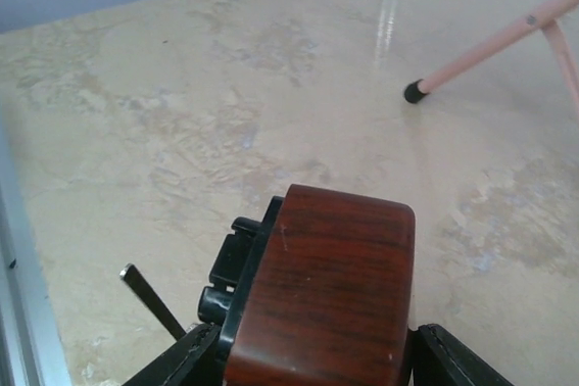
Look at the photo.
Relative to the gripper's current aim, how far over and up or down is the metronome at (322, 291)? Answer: Right 0.0 cm; up 3.0 cm.
